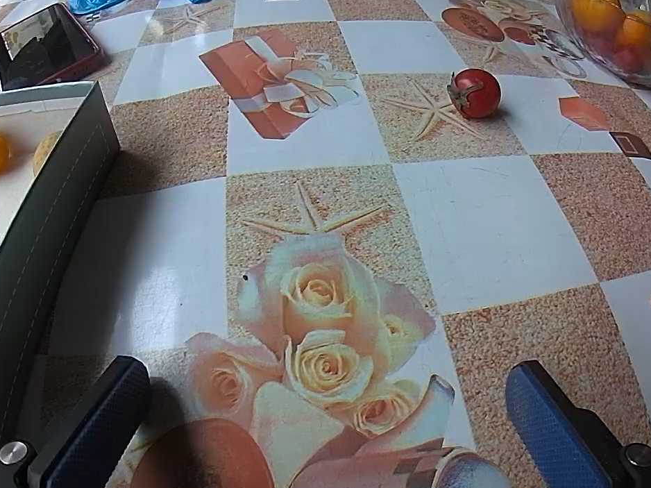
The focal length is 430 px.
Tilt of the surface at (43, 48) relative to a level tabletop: 1°
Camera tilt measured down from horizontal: 54°
